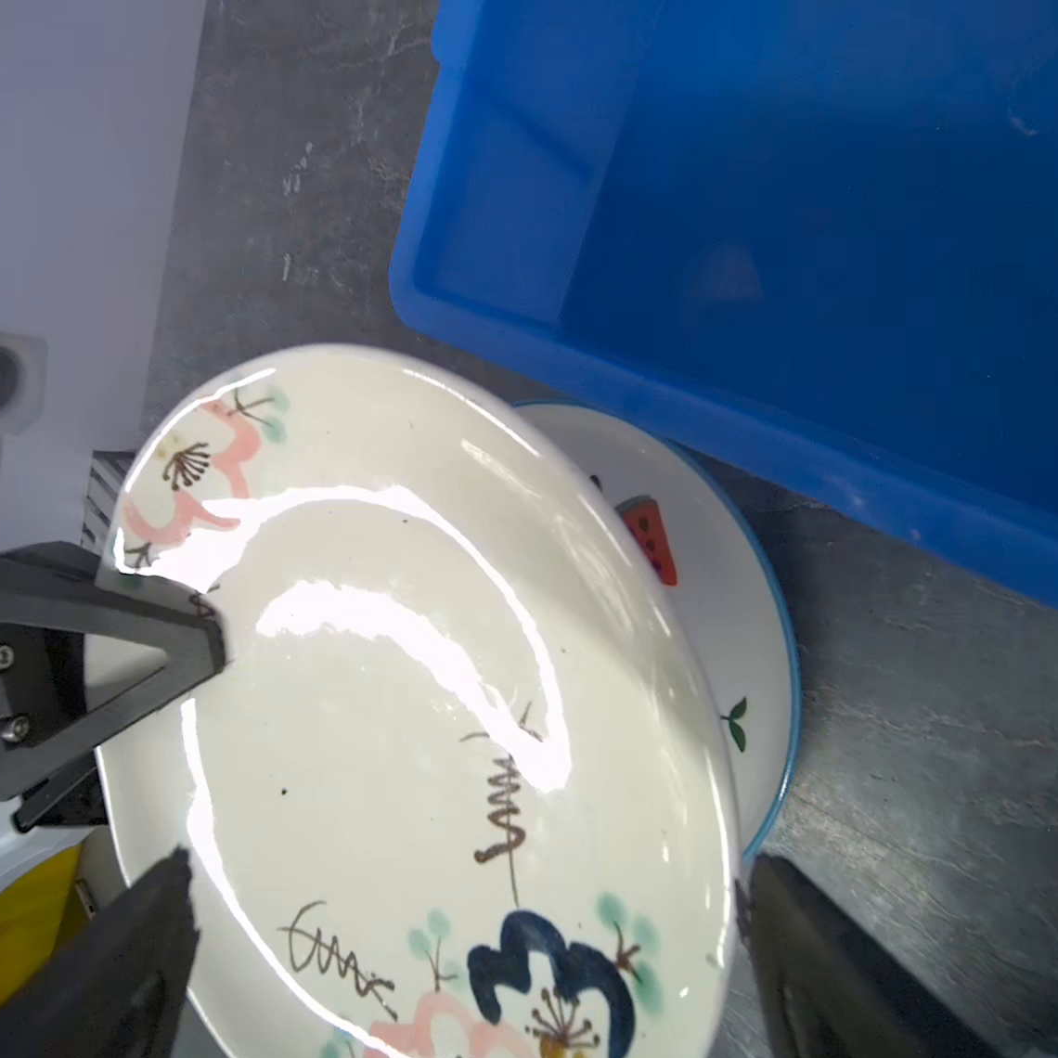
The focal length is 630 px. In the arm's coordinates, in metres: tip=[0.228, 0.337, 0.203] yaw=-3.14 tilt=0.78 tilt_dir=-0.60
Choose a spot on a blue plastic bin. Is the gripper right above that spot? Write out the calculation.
Blue plastic bin: pixel (939, 252)
Going straight down, the gripper lands at: (607, 781)
Error right in the picture ≈ 0.048 m
Error up in the picture ≈ 0.128 m
Picture right, in the arm's axes = (cos(yaw), sin(yaw)) = (cos(-3.14), sin(-3.14)) = (-1.000, -0.002)
Picture up, in the arm's axes = (-sin(yaw), cos(yaw)) = (0.002, -1.000)
Move = error right × picture right + error up × picture up = 0.048 × (-1.000, -0.002) + 0.128 × (0.002, -1.000) = (-0.048, -0.128) m
Target = tip + move = (0.228, 0.337) + (-0.048, -0.128) = (0.180, 0.209) m
Length of the move = √((-0.048)² + (-0.128)²) = 0.137 m
Lined up (within 0.02 m)? 0.137 ≥ 0.02, so no
